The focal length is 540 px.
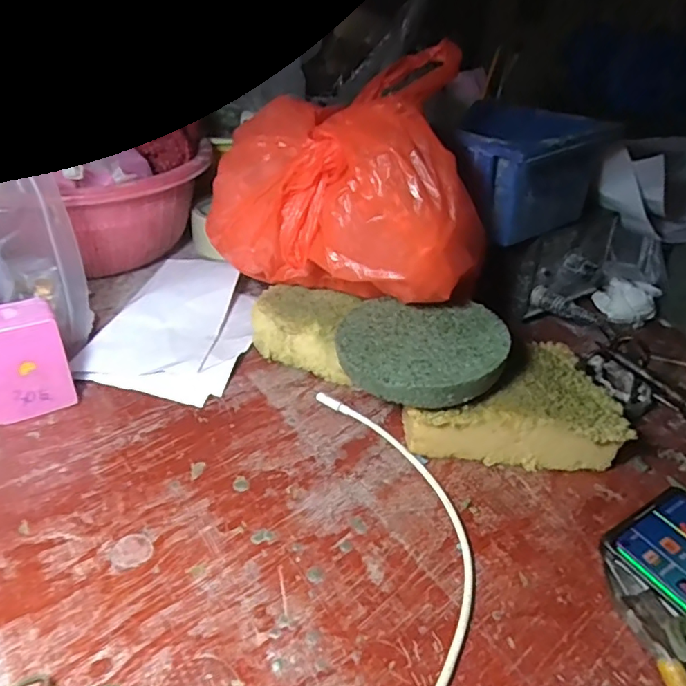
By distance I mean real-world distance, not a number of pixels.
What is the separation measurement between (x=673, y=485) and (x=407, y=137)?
10.72 inches

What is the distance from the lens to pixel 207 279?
0.464 metres

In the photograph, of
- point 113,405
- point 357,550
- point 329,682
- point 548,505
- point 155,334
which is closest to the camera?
point 329,682

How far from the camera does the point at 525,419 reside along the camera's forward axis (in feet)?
1.070

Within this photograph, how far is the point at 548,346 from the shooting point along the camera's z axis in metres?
0.400

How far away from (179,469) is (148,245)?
0.249 meters

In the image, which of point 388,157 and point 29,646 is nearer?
point 29,646

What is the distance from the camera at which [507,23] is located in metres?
1.749

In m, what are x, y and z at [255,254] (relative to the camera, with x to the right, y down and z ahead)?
(-0.064, -0.065, 0.397)

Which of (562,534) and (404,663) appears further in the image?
(562,534)

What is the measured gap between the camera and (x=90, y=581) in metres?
0.264

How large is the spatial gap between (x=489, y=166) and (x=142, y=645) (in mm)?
352

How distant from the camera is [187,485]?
31.8 centimetres

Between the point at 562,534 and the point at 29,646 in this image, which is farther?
the point at 562,534

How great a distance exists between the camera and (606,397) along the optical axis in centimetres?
35.8

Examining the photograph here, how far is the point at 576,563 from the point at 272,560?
0.162m

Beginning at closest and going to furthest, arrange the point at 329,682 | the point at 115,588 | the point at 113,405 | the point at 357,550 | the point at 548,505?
1. the point at 329,682
2. the point at 115,588
3. the point at 357,550
4. the point at 548,505
5. the point at 113,405

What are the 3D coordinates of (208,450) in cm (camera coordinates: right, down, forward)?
(-8.4, 6.7, 34.1)

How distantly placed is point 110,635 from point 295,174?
27.1 centimetres

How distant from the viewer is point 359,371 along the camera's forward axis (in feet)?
1.063

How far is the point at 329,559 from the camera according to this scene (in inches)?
11.19

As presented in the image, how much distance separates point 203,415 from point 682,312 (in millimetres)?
430

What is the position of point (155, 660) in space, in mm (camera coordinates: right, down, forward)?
(-81, 138, 237)
